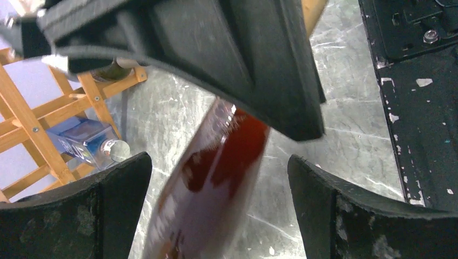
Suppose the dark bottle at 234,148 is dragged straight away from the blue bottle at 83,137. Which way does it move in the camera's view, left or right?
right
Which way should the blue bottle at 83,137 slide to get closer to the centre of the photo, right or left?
right
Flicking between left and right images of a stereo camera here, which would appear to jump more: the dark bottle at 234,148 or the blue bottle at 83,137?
the dark bottle
